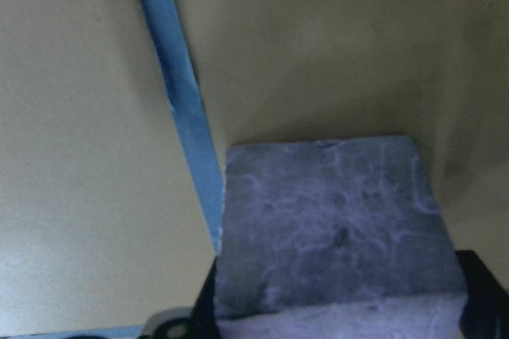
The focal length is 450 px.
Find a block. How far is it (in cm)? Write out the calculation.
Location: (338, 254)
Edge pixels: (222, 239), (449, 239)
Apparent size = 449 - 222 = 227 px
Actual size ≈ 5.9 cm
Depth = focal length · actual size / apparent size = 450 · 5.9 / 227 = 11.7 cm
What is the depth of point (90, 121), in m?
0.142
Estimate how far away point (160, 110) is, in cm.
14.1
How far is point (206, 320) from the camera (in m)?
0.108
